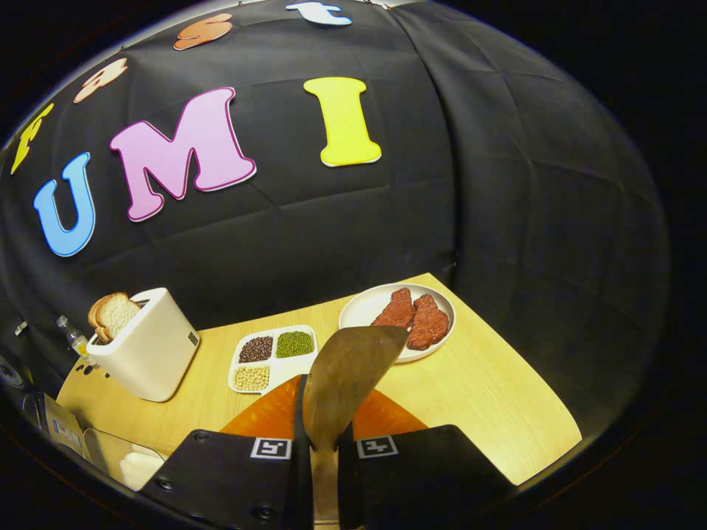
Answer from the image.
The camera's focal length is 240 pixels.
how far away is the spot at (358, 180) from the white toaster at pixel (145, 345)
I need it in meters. 0.632 meters
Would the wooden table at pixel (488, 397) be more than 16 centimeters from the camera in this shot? Yes
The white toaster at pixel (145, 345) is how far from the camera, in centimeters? 25.2 centimeters
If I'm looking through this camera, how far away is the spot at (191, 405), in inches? 10.3 inches
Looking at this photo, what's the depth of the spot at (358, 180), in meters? 0.582 meters
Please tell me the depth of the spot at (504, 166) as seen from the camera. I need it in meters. 0.534 meters
